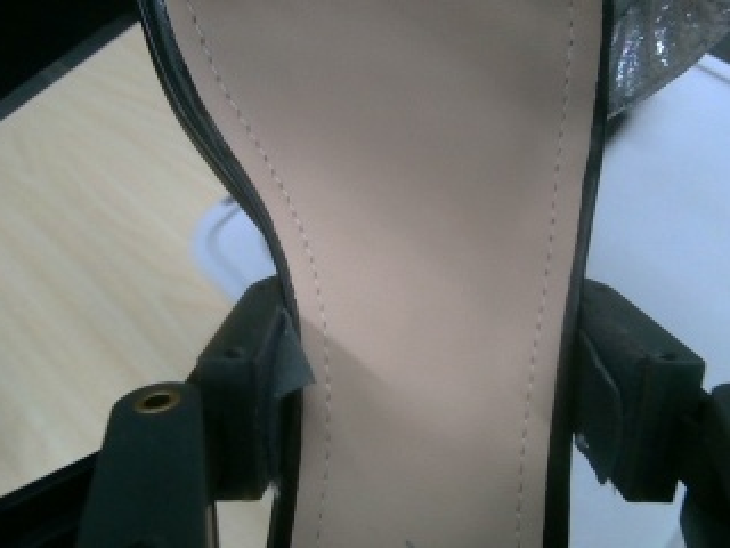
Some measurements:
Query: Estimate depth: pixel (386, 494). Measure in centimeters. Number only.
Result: 8.1
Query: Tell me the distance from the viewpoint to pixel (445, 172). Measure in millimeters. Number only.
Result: 85
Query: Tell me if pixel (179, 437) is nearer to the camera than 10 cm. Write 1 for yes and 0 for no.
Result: 1
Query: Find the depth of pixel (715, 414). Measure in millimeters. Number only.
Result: 62
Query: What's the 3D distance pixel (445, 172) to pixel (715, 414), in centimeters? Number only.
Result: 5.3
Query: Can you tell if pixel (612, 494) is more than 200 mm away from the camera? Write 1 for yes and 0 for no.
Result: 1
